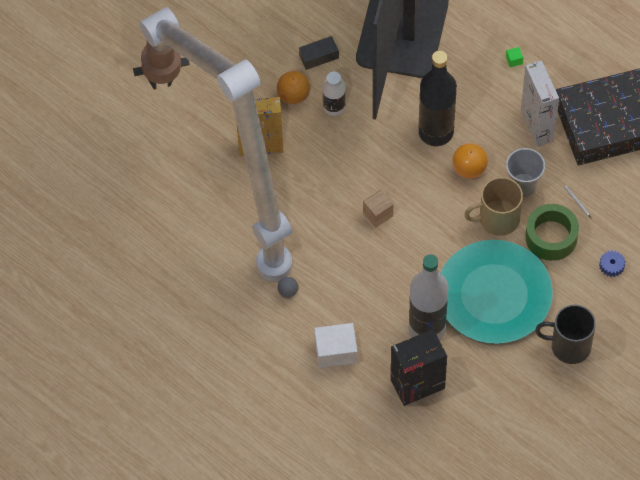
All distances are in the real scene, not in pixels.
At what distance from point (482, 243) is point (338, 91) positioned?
44.5cm

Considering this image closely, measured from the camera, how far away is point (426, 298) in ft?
17.353

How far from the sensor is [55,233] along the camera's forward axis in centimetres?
559.3

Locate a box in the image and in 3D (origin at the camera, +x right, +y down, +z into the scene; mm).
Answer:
[336, 345], at (33, 213, 5402)

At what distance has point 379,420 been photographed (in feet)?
17.676

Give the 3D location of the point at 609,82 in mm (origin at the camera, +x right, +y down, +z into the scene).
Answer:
(613, -333, 5673)

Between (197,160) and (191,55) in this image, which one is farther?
(197,160)

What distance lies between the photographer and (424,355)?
5.275 metres

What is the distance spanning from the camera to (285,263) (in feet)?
18.090

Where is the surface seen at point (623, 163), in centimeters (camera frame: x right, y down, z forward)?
(64.0, -16.1, 565.1)

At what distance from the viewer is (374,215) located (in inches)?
218.29

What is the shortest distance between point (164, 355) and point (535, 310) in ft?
2.504

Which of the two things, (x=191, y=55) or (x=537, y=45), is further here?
(x=537, y=45)

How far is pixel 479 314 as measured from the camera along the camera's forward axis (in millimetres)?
5489

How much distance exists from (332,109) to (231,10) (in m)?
0.346

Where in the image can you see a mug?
(571,333)

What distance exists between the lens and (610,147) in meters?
5.617

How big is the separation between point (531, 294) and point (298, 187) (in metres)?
0.544
